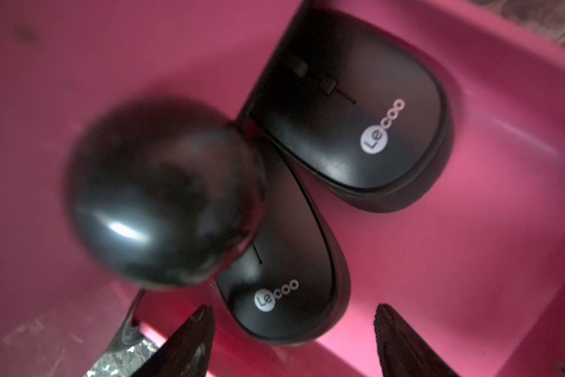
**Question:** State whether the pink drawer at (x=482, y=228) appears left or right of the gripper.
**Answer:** right

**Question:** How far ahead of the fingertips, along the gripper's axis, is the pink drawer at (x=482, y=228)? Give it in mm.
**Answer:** 29 millimeters

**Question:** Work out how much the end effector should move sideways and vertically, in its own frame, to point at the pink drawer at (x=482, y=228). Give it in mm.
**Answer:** 99 millimeters to the right, 23 millimeters up

